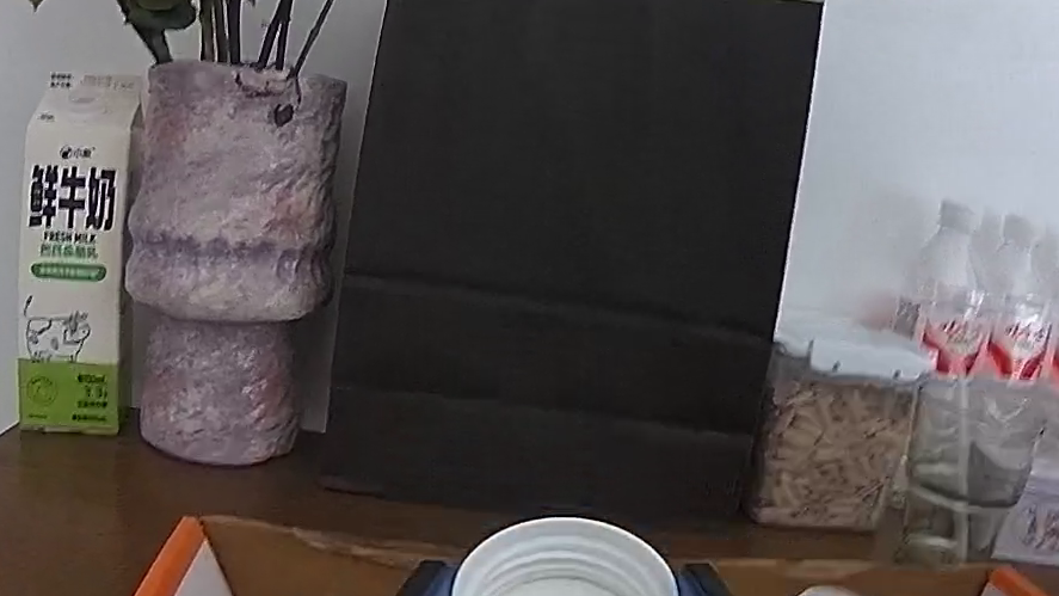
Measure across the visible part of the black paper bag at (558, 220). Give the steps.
Actual size ≈ 24.7 cm
Edges: (356, 189), (785, 255)
Size in the image = √((785 − 356)² + (255 − 189)²) = 434 px
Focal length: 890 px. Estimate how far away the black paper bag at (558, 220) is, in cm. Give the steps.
Distance = focal length × actual size ÷ size in the image = 890 × 24.7 ÷ 434 = 50.7 cm
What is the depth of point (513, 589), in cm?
13.6
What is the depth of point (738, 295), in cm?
50.6
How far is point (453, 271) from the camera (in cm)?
49.8
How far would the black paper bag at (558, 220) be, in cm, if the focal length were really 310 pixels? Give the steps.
Distance = focal length × actual size ÷ size in the image = 310 × 24.7 ÷ 434 = 17.6 cm
